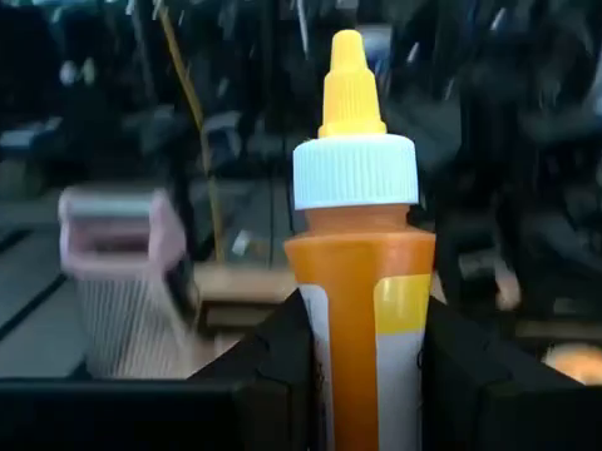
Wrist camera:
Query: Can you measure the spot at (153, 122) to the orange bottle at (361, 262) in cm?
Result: 211
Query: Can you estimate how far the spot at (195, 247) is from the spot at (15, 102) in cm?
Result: 208
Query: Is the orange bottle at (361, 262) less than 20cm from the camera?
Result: yes
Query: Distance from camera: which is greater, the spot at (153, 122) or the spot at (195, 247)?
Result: spot at (195, 247)
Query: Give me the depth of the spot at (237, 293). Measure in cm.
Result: 63
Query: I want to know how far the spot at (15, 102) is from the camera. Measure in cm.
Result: 317
